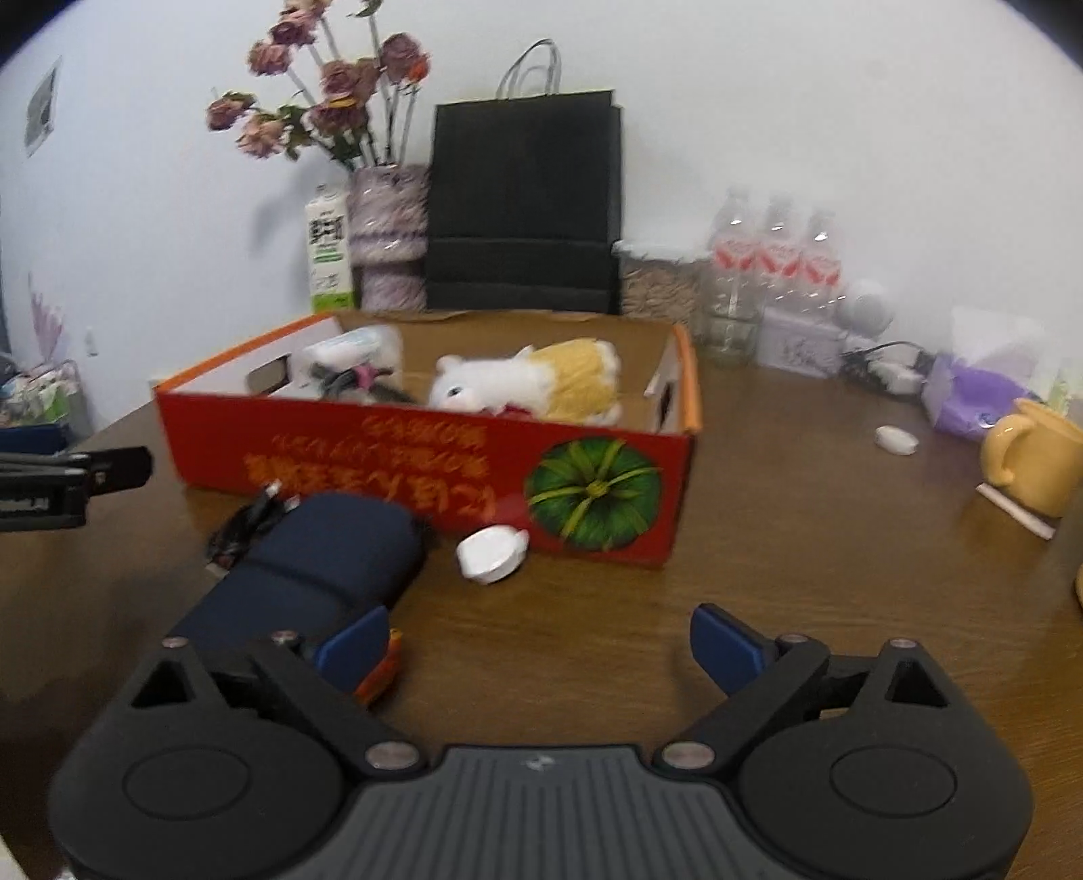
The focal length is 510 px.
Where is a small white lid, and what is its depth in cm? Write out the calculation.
Position in the image: (494, 551)
Edge pixels: (460, 568), (528, 537)
Apparent span = sqrt((528 - 460)**2 + (568 - 537)**2) = 75 px
Actual span ~ 3.4 cm
Distance = focal length * actual span / apparent span = 510 * 3.4 / 75 = 23.1 cm
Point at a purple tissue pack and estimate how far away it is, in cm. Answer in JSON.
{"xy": [964, 401], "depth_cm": 39.4}
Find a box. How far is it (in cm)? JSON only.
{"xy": [468, 472], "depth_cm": 22.7}
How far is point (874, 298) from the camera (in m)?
0.532
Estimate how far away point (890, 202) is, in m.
0.502
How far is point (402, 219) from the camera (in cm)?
61.3
